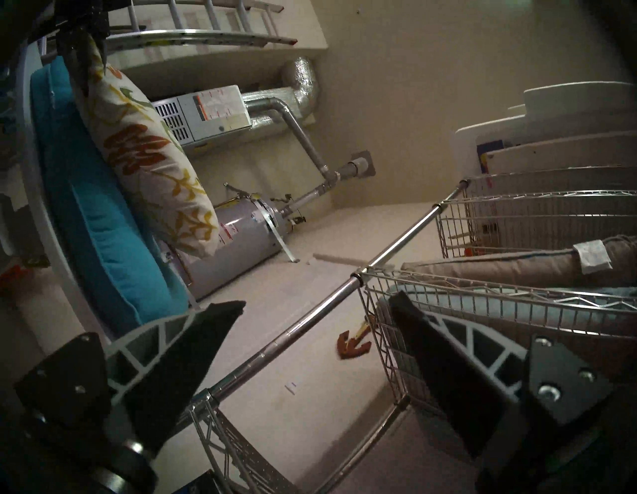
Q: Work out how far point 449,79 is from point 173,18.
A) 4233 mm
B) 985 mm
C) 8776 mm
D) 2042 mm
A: D
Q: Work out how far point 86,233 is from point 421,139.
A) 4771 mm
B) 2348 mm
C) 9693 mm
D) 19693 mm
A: B
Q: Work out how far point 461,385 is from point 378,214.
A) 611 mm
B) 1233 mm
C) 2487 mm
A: C
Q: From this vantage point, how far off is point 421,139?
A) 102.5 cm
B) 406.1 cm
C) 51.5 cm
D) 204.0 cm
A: D
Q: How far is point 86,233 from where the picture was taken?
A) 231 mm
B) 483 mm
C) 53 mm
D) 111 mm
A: A
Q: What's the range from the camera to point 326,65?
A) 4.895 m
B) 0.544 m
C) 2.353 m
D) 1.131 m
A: C
